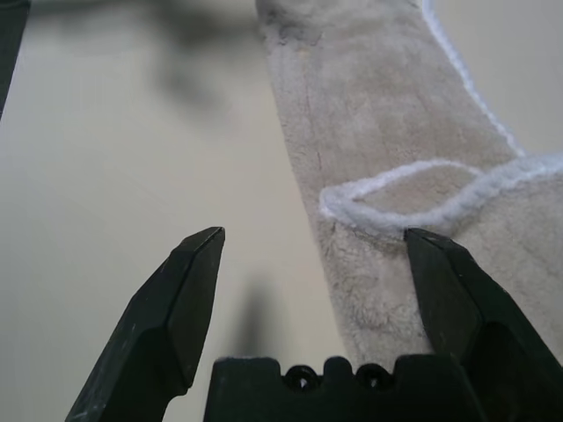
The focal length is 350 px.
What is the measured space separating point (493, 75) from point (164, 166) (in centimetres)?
22.0

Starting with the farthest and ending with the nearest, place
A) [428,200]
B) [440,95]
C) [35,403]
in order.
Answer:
[440,95]
[428,200]
[35,403]

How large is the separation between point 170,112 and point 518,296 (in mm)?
205

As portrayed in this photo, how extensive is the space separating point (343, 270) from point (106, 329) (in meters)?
0.105

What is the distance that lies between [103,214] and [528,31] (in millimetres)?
317

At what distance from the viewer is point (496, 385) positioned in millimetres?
75

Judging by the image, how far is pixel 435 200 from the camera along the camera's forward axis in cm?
16.8

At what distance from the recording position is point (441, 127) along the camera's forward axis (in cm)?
20.1

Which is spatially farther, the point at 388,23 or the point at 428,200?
the point at 388,23

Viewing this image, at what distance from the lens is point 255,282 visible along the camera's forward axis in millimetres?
156

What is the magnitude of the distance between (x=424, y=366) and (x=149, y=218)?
0.146 m

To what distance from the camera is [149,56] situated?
247mm

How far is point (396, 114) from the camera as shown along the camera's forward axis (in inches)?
8.11

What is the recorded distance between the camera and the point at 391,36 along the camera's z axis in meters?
0.252

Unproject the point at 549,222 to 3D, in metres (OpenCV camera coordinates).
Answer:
(0.122, 0.005, 0.155)

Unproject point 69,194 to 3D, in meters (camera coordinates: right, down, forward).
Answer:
(-0.110, -0.009, 0.183)

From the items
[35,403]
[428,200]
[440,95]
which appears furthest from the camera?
[440,95]

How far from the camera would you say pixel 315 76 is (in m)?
0.229

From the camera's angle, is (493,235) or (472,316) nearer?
(472,316)

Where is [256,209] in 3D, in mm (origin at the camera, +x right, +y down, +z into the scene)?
(-11, -1, 176)

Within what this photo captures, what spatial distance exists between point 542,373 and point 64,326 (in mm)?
162

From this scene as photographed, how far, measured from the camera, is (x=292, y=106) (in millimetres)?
215
